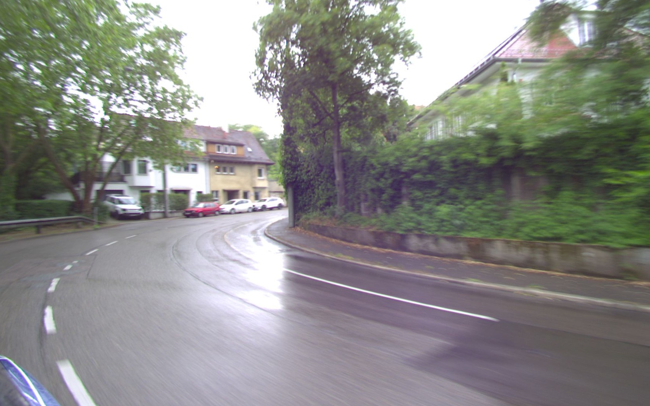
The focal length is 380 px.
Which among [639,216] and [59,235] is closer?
[639,216]

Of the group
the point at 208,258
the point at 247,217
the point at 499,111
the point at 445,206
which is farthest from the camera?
the point at 247,217

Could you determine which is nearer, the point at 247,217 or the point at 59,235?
the point at 59,235

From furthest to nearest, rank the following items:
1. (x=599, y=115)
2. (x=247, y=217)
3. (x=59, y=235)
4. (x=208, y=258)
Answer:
(x=247, y=217) → (x=59, y=235) → (x=208, y=258) → (x=599, y=115)

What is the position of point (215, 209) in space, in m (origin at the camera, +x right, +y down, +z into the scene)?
(-10.91, 0.64, 38.48)

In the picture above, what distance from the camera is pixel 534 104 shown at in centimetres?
809

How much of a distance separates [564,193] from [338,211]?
7.65 meters

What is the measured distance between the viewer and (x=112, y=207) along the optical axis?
34619 millimetres

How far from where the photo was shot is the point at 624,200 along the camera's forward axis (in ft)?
25.6

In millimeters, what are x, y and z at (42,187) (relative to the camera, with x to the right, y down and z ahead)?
(-23577, -1277, 32607)

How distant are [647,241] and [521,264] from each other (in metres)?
2.22

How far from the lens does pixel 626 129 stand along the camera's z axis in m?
7.70

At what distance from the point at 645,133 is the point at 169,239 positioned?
18.3m

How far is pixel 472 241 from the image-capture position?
919 cm

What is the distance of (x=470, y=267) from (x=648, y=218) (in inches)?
136

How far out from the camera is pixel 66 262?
11572 millimetres

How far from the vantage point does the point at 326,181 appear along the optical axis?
15.9 metres

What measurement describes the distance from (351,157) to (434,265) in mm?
6304

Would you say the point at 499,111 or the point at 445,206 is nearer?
the point at 499,111

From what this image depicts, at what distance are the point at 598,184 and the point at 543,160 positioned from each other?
48.0 inches

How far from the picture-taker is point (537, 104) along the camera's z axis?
8043 mm

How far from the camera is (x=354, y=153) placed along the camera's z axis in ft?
48.3

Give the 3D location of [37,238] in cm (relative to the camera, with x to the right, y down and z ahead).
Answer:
(-1423, 173, 1937)
